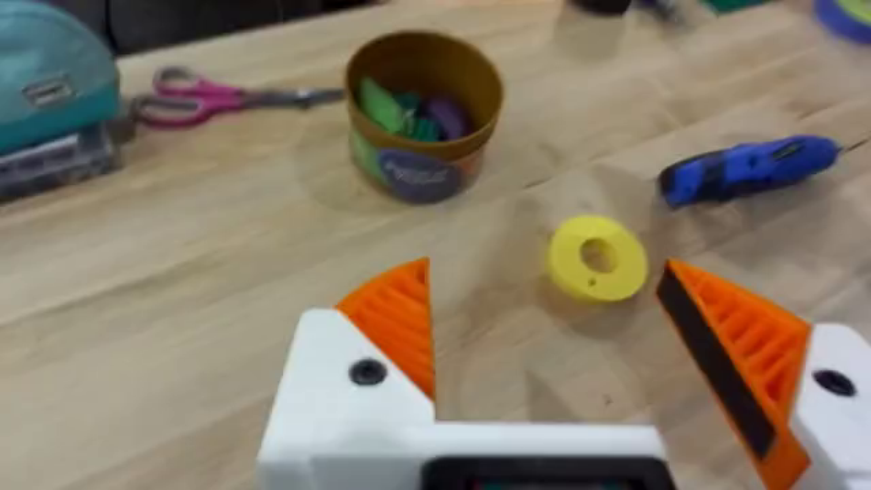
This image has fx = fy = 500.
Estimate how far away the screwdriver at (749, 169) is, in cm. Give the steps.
Physical span ≈ 5.0 cm
Edge pixels: (743, 145), (755, 192)
Apparent span = √((755 - 743)² + (192 - 145)²) = 49 px
Depth = focal length × physical span / apparent span = 500 × 5.0 / 49 = 51.0 cm
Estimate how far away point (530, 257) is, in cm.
46.2
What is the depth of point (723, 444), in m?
0.396
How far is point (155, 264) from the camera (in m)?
0.422
